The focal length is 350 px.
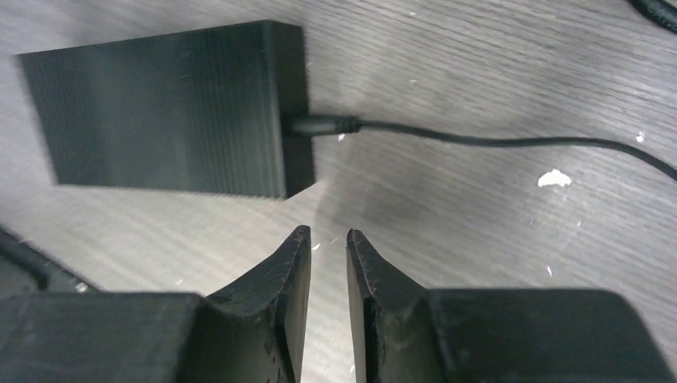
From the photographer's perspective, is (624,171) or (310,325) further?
(310,325)

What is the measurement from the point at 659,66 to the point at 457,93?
0.193ft

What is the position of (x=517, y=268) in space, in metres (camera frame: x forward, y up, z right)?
(0.138, -0.029, 0.074)

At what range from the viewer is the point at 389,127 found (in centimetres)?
13.8

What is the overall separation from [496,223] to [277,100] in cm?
9.7

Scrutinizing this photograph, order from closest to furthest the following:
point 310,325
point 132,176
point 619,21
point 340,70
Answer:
point 619,21 < point 340,70 < point 132,176 < point 310,325

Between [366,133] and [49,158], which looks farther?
[49,158]

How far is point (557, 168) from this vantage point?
123 millimetres

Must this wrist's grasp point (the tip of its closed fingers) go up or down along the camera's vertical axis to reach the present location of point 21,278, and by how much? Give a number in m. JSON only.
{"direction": "down", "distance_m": 0.045}

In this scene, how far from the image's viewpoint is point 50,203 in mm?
232

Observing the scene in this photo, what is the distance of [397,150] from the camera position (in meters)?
0.141

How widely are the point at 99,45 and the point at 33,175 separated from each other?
141mm

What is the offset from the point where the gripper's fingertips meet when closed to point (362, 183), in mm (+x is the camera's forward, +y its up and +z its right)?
(1, 23, 15)

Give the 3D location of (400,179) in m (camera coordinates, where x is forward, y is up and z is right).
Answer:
(0.144, 0.007, 0.027)

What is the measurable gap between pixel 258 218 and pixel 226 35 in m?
0.086

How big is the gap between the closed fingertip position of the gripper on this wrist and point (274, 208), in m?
0.036

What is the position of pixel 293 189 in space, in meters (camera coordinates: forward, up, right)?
(0.139, 0.003, -0.016)

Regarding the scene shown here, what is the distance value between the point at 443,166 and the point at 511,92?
35 millimetres

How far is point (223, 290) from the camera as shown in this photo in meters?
0.082

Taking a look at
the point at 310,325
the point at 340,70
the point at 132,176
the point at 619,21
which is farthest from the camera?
the point at 310,325

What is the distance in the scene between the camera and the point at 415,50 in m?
0.127

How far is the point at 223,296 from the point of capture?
0.076 meters

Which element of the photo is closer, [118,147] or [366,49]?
[366,49]

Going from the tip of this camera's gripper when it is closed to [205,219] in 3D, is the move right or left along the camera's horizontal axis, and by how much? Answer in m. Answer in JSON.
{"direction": "left", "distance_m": 0.067}

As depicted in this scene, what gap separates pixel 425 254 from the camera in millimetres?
150

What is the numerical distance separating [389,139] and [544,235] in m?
0.070

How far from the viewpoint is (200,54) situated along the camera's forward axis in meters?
0.129
